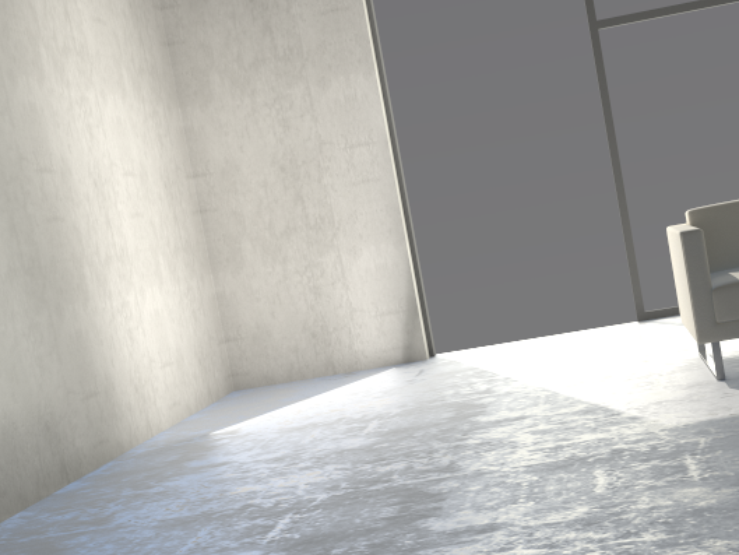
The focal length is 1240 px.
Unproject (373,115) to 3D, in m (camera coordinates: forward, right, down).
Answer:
(7.26, 0.03, -0.94)

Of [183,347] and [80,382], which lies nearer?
[80,382]

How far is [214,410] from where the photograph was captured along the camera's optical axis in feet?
22.1

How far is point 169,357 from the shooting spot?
654 centimetres

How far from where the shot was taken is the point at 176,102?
7.43m

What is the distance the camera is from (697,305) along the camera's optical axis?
470cm

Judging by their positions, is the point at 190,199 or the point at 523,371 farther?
the point at 190,199

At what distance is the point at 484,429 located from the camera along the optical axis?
4.60 m

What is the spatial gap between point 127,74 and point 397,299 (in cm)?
198

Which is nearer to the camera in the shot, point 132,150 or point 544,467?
point 544,467

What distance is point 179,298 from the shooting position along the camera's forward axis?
686 centimetres

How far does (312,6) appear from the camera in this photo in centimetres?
728

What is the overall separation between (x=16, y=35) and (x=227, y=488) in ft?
7.52

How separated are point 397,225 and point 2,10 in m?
2.71

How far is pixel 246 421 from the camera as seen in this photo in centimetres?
606

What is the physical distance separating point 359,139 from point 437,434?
296 centimetres

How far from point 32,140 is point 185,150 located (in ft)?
6.78

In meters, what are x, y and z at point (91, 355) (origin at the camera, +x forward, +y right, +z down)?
(5.58, -1.24, 0.35)

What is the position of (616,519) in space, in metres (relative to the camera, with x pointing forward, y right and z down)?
(3.00, 0.61, 0.59)

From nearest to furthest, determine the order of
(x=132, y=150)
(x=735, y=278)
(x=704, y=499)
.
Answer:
(x=704, y=499) → (x=735, y=278) → (x=132, y=150)

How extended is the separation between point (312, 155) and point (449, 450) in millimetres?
3357

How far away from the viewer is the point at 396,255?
23.9 feet

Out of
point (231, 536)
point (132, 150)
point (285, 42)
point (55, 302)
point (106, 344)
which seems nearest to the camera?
point (231, 536)
